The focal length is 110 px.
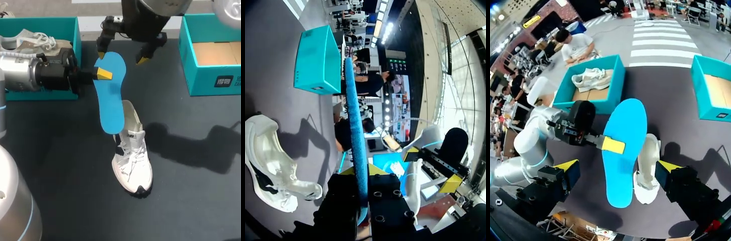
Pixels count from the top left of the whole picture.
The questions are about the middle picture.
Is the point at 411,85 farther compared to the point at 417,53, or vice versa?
the point at 411,85

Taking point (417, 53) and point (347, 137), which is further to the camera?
point (417, 53)

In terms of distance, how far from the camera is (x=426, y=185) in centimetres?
164.8

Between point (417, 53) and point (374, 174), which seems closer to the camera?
point (374, 174)

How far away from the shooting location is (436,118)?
199.66 inches

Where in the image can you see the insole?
(356,121)

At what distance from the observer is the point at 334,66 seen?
68.4cm

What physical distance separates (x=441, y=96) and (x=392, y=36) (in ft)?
15.269

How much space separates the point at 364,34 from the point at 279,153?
687.0 centimetres

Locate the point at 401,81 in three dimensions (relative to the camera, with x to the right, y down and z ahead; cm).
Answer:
(226.3, -249.7, 612.8)

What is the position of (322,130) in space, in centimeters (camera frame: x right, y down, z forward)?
(-29.8, 7.0, 68.6)

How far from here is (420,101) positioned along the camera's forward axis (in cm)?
538.0

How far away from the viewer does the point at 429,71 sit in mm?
4497

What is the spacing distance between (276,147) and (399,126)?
6.763 m

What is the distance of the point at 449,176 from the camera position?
5.83 inches

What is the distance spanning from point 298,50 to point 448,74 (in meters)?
6.242

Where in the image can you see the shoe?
(271,166)

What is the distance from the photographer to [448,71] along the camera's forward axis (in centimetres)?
387.3

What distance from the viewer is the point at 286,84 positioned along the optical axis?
0.292 m
